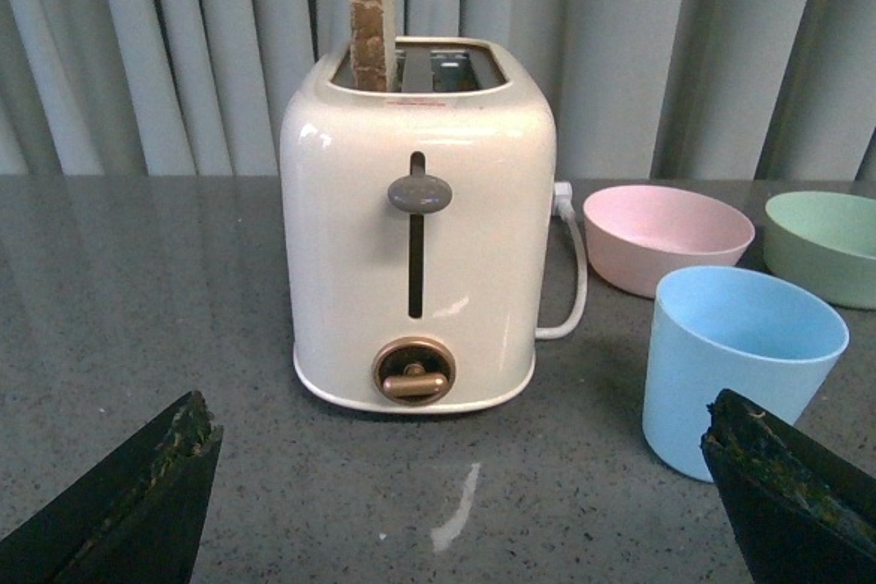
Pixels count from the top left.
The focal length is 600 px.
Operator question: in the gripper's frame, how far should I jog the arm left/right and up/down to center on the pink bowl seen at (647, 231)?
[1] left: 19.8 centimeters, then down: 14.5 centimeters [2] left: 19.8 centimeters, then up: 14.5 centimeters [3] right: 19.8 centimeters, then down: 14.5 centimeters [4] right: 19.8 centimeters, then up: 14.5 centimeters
3

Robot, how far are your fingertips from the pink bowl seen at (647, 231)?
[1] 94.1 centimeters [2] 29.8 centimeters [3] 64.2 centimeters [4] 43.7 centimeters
4

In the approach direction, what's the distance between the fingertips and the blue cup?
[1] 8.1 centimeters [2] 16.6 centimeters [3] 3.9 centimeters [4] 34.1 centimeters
2

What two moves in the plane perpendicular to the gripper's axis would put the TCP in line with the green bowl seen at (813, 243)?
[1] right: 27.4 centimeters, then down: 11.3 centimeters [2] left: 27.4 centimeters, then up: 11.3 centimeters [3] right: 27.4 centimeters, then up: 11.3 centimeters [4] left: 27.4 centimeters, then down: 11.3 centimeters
1

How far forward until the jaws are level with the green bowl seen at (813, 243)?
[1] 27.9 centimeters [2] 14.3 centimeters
1

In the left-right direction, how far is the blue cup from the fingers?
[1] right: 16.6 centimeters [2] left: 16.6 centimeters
1

